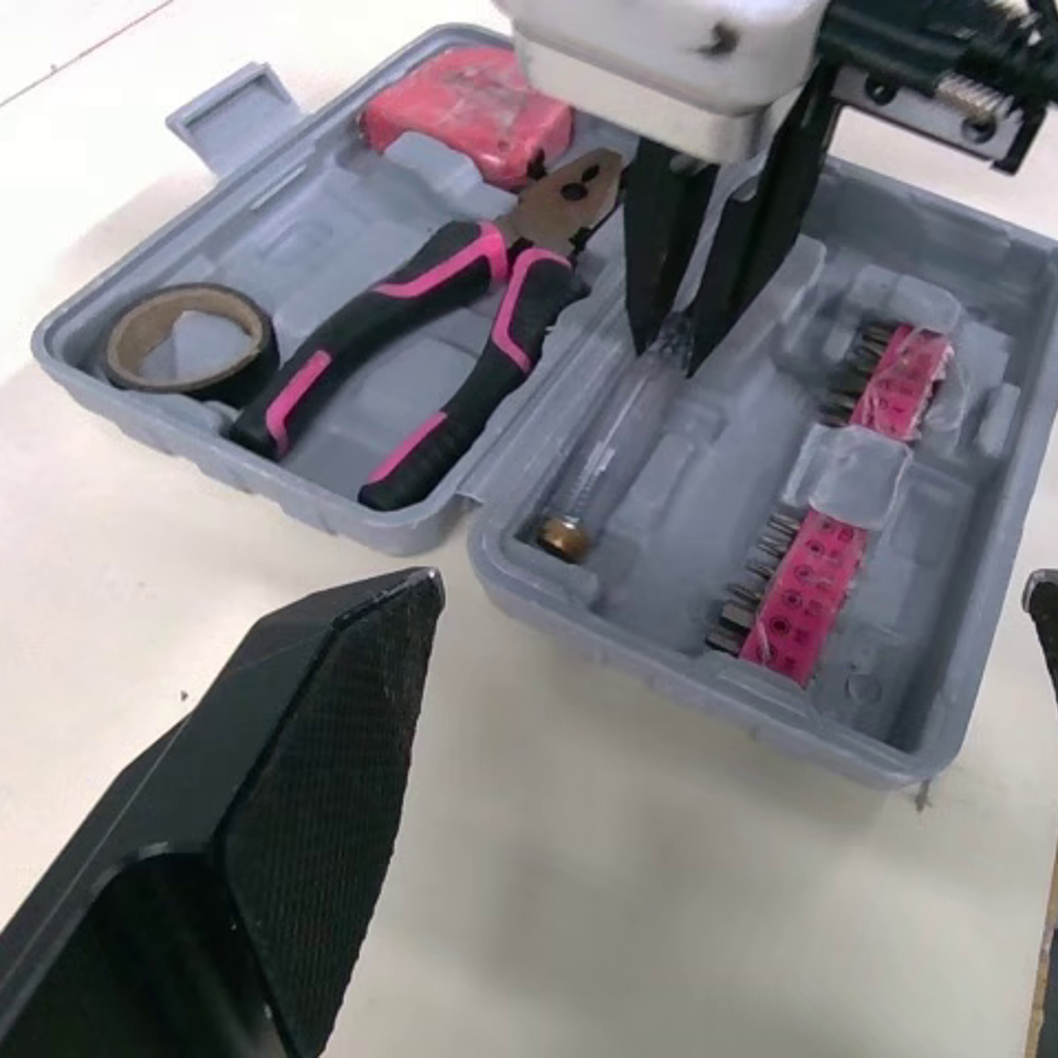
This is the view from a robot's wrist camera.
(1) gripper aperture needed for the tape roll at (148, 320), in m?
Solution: 0.044 metres.
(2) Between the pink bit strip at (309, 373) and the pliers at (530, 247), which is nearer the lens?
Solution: The pink bit strip.
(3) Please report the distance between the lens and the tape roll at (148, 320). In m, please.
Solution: 0.236 metres.
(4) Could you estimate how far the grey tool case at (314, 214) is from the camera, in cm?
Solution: 26.9 centimetres.
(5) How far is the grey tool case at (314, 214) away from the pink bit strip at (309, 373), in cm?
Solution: 7.7 centimetres.
